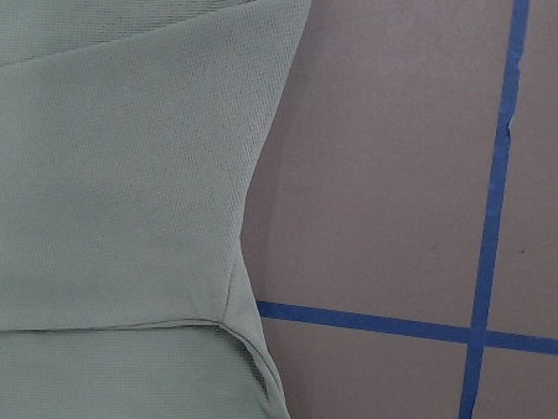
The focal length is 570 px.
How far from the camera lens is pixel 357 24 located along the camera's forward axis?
0.372 meters

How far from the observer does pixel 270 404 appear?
1.137 feet

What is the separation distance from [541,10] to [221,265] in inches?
10.23

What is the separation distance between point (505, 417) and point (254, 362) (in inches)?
6.32

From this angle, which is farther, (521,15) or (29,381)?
(521,15)

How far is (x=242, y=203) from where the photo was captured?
35.9cm

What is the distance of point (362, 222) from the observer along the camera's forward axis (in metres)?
0.363

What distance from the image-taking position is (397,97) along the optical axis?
1.211 ft

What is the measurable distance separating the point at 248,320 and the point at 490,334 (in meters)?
0.152

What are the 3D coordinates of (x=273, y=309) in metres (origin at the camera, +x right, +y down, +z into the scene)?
(-0.004, 0.063, 0.358)

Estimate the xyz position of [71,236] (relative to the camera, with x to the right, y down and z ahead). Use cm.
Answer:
(-12.9, 1.7, 35.4)

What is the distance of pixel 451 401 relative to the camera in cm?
35.6

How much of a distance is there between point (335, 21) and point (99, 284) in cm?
22.2

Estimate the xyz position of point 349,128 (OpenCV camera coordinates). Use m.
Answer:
(0.044, -0.051, 0.367)

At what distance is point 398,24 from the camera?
0.372 metres

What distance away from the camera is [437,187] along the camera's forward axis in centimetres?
36.5

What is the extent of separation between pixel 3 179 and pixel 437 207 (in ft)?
0.896

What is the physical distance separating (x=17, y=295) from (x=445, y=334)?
0.267m

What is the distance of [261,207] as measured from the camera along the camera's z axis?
36.3 cm
